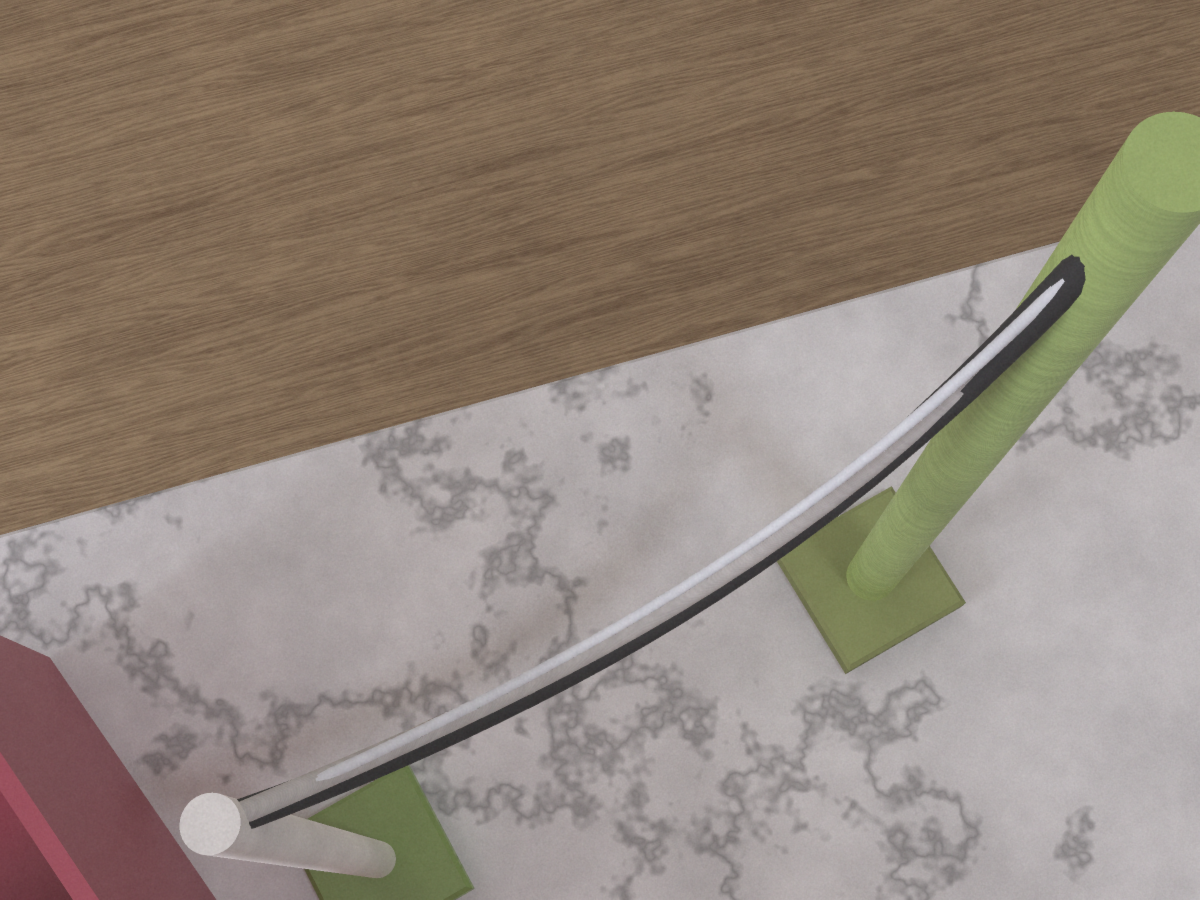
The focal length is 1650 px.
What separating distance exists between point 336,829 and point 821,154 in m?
1.232

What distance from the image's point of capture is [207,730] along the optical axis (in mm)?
738

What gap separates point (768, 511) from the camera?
0.761 meters

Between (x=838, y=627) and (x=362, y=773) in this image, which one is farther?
(x=838, y=627)

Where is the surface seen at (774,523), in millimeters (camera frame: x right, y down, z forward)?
(50, 21, 469)

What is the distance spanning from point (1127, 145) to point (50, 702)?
1.695 feet

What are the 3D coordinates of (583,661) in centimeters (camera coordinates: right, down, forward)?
(-0.5, 6.4, 49.5)

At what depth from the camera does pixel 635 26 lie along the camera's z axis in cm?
172.8

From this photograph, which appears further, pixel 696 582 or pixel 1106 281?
pixel 696 582

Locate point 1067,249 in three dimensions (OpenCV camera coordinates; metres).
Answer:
(0.105, -0.045, 0.371)

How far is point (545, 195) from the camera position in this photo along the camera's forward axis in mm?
1677

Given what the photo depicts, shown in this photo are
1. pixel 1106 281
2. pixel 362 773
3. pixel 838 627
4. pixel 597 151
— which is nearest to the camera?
pixel 1106 281

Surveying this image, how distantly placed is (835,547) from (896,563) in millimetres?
85

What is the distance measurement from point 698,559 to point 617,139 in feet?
3.307

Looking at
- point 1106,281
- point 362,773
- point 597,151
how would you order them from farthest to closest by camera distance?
point 597,151 > point 362,773 > point 1106,281

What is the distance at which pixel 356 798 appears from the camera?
2.342 feet

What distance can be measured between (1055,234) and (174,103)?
913mm

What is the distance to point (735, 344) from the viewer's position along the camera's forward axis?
0.783m

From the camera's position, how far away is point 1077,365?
1.386 ft

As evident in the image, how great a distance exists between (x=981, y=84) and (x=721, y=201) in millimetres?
301

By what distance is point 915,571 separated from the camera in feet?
2.420

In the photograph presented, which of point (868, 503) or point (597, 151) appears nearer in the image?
point (868, 503)

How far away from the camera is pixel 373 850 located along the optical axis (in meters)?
0.644
